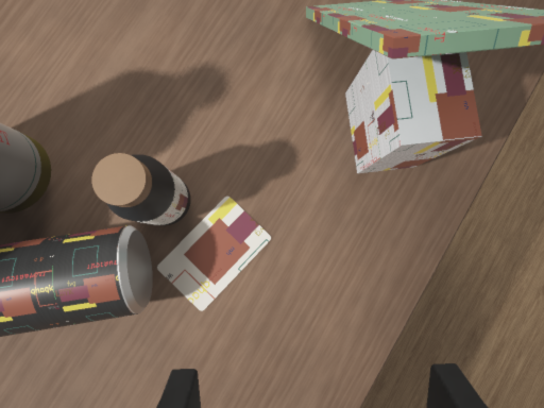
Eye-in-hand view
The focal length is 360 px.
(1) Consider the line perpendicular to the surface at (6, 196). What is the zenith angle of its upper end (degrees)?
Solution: 90
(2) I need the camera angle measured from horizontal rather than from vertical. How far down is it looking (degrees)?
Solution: 84
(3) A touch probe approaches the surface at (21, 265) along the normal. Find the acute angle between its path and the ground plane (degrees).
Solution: 63
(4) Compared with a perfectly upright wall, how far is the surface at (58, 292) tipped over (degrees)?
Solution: 78
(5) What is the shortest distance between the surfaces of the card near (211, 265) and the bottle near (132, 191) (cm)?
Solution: 1.3
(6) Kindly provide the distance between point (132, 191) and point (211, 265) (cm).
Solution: 12.1
